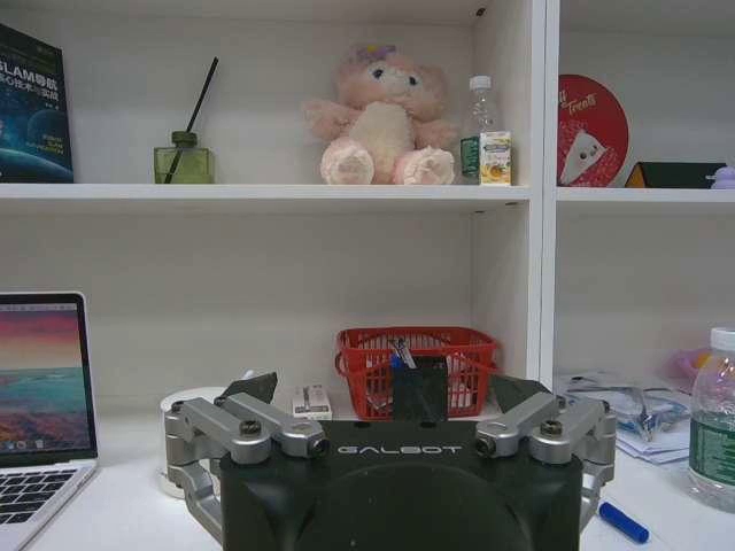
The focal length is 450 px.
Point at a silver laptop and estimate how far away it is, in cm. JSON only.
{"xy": [47, 412], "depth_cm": 51.7}
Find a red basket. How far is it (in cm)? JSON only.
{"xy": [363, 358], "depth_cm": 66.1}
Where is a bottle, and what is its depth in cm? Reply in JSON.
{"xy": [713, 395], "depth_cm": 44.7}
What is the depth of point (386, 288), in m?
0.840
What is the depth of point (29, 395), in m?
0.512
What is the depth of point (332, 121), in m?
0.714
